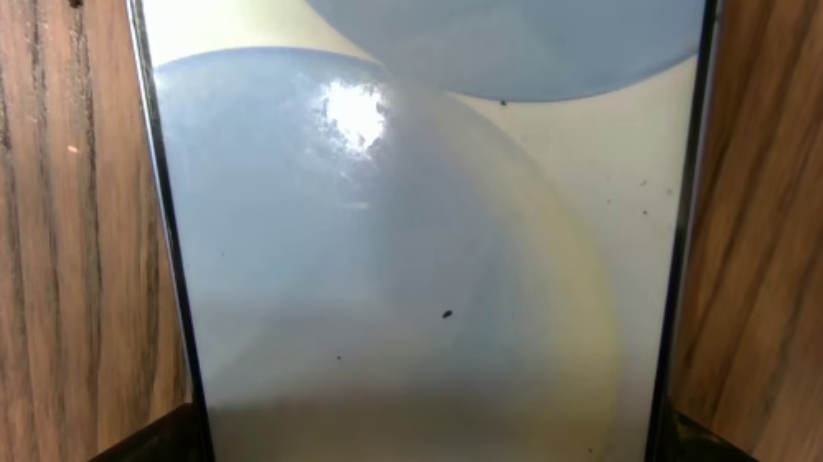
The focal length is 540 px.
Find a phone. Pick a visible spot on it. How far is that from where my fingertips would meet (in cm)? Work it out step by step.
Where the fingertips would meet: at (431, 434), depth ≈ 9.5 cm
Phone: at (426, 106), depth ≈ 7.8 cm
Ahead = object depth − fingertip depth = 7.8 − 9.5 = -1.7 cm
Right of the fingertips ≈ -0.1 cm
Down from the fingertips ≈ -5.4 cm
Distance = √(ahead² + right² + down²) = √((-1.7)² + (-0.1)² + (-5.4)²) = 5.7 cm
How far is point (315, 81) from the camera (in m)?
0.077
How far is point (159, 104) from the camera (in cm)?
7.8
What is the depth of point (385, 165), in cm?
8.0
